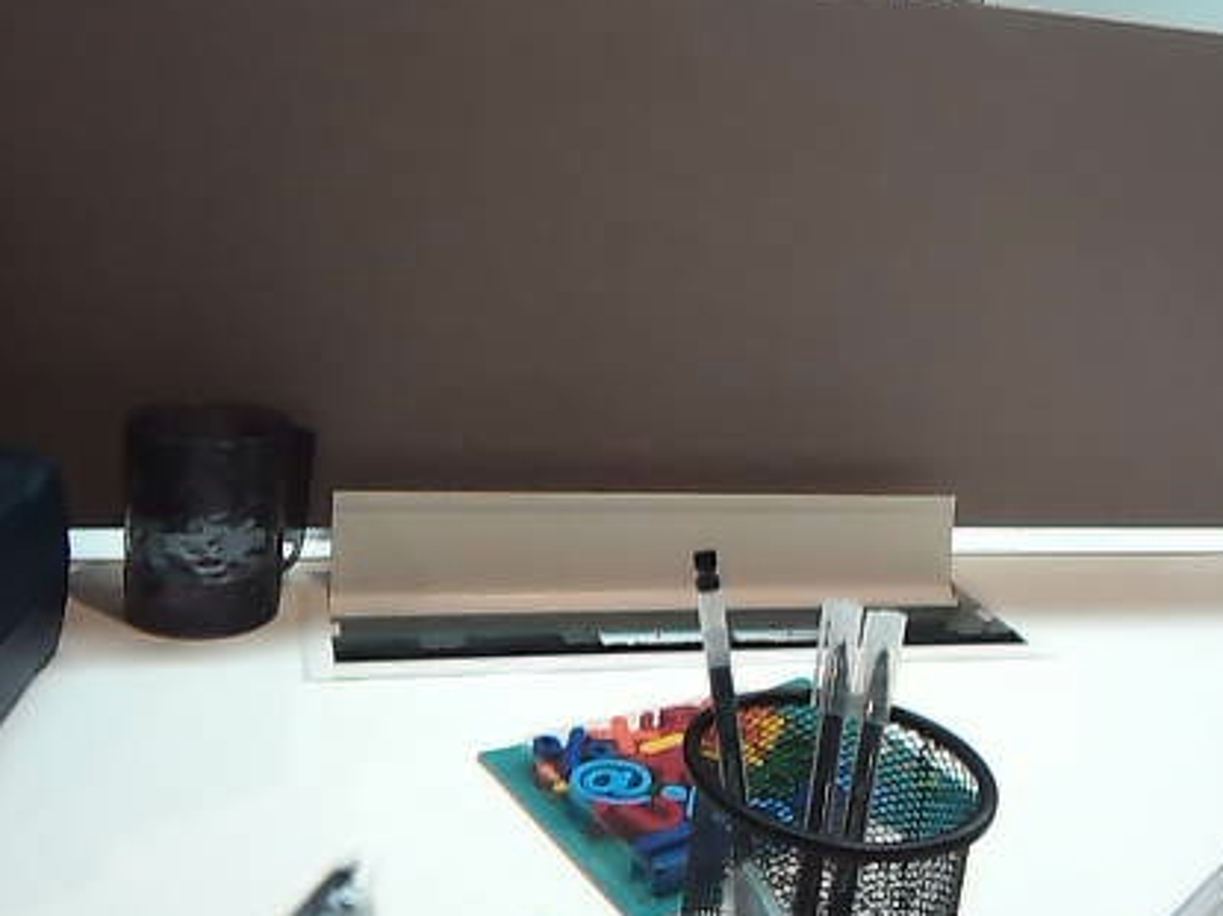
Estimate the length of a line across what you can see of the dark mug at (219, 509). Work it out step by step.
Actual size ~ 11.5 cm
Edges: (219, 404), (219, 634)
Size in the image = 634 - 404 = 230 px
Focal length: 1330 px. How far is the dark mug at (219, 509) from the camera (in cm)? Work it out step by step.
Distance = focal length * actual size / size in the image = 1330 * 11.5 / 230 = 66.5 cm
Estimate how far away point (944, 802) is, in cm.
40.4
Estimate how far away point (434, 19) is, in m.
0.69
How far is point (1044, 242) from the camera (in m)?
0.82
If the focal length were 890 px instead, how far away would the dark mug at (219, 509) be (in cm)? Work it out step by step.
Distance = focal length * actual size / size in the image = 890 * 11.5 / 230 = 44.5 cm
